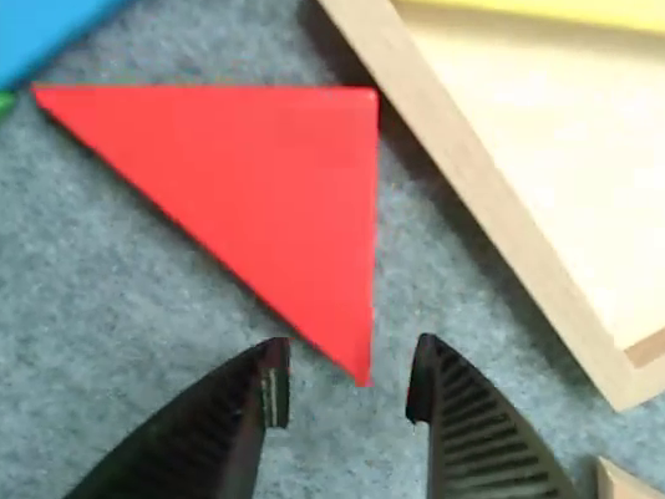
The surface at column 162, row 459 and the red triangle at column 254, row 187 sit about 54 mm from each other.
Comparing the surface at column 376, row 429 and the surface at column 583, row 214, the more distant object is the surface at column 376, row 429.
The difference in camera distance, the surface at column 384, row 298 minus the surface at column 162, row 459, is 49 mm.
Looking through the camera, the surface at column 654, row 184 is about 122 mm away.
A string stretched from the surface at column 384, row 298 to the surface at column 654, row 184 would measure 64 mm.
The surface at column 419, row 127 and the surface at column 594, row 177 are 41 mm apart.
